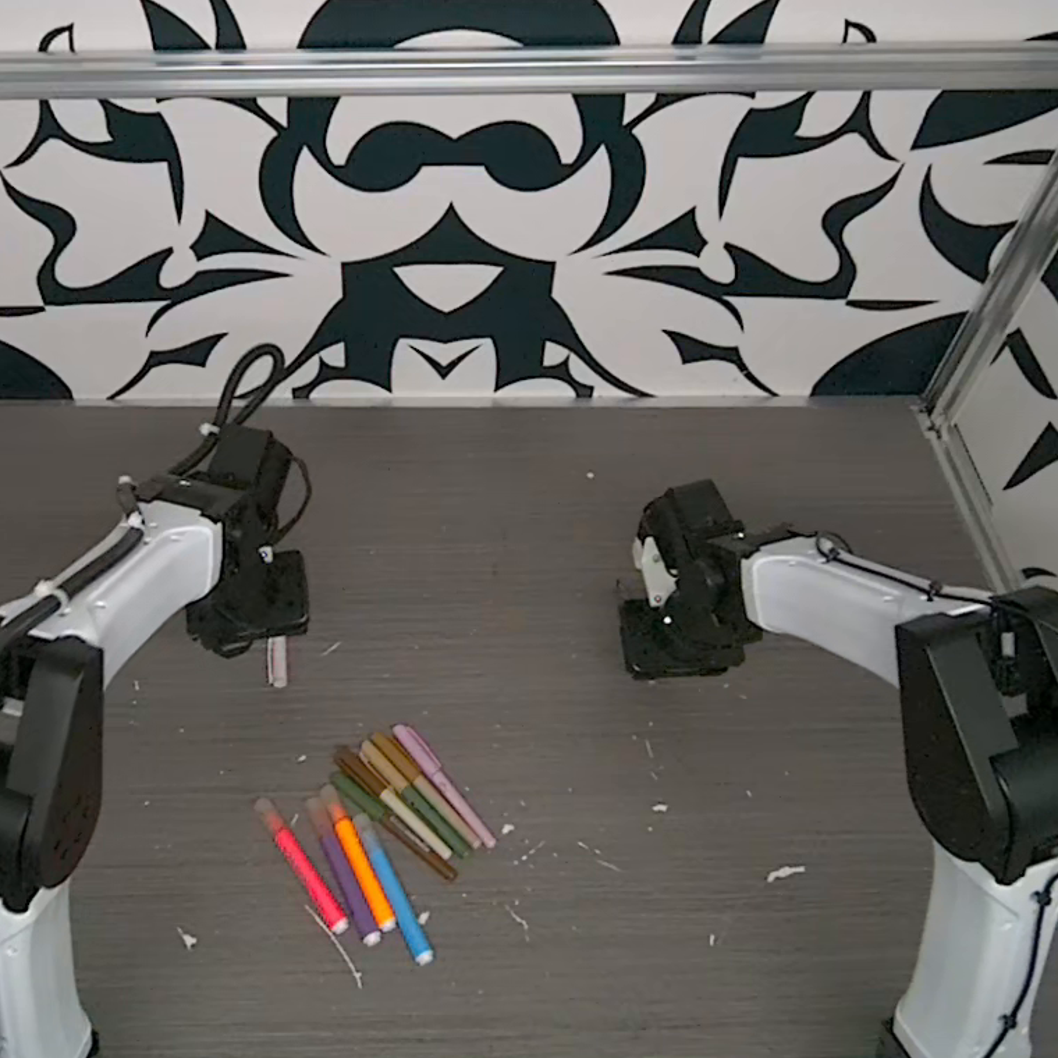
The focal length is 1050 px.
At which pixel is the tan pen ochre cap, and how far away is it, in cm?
(377, 737), 95.5 cm
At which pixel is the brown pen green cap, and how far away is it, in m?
(366, 805), 0.915 m
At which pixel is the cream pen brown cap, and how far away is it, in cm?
(345, 758), 94.3 cm
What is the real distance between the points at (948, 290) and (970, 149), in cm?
16.8
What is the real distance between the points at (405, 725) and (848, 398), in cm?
69.6
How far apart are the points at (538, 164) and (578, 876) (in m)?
0.672
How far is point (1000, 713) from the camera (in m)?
0.537
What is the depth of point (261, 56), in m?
0.962
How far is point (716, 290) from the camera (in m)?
1.168
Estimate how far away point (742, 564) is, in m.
0.736
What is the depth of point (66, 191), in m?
1.056
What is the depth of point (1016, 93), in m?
0.999
